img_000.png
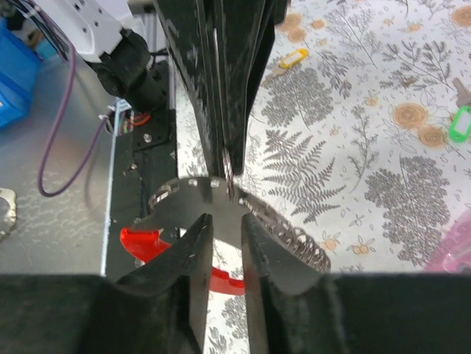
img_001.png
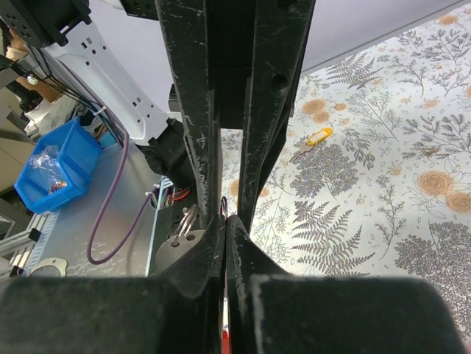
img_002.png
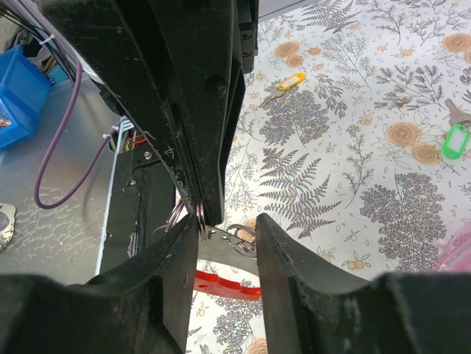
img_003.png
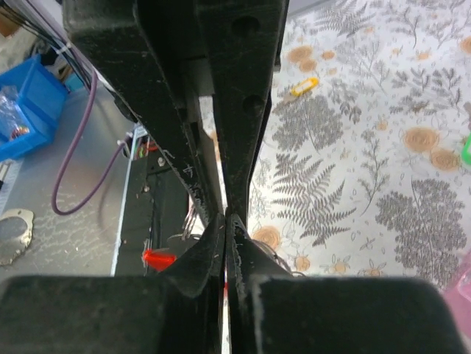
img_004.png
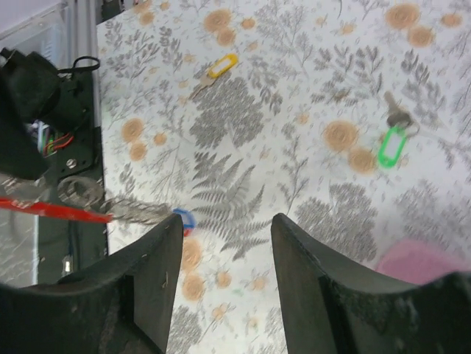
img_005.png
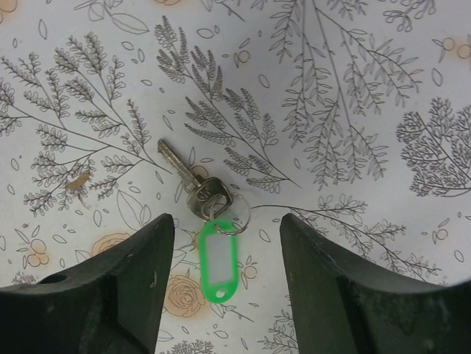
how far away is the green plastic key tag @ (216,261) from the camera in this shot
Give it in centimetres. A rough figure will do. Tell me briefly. Depth: 18 cm.
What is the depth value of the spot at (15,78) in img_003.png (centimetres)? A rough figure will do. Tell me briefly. 80 cm from the camera.
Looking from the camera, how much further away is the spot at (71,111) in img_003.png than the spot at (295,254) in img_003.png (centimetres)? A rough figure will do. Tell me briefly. Roughly 41 cm.
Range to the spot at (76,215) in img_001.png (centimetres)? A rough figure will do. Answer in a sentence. I'd say 78 cm.
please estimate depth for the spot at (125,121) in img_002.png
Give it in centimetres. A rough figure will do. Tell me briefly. Maybe 65 cm.
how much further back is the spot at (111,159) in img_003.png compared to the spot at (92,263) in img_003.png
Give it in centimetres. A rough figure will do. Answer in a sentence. The spot at (111,159) in img_003.png sits 11 cm further back.
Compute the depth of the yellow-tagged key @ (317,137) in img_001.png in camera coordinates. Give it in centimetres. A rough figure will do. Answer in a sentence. It's 57 cm away.
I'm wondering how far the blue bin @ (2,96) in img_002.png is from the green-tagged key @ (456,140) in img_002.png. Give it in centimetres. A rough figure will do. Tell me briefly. approx 84 cm
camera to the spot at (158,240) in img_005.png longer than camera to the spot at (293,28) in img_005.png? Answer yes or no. No.
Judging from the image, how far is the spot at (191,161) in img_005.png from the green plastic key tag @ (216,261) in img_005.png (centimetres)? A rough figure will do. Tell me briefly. Close to 6 cm.
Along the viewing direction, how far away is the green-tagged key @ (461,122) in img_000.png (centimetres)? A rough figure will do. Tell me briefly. Maybe 39 cm.
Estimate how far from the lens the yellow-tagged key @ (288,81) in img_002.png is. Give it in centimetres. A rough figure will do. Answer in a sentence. The yellow-tagged key @ (288,81) in img_002.png sits about 55 cm away.
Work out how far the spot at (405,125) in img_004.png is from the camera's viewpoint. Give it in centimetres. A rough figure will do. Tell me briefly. 37 cm from the camera.
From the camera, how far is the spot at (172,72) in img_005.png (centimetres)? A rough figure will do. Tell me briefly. About 17 cm.
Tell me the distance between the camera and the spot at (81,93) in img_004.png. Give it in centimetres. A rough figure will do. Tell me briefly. 54 cm or so.
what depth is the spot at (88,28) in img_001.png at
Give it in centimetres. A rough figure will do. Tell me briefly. Looks like 43 cm.
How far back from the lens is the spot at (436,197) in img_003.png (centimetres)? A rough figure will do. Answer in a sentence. I'd estimate 37 cm.
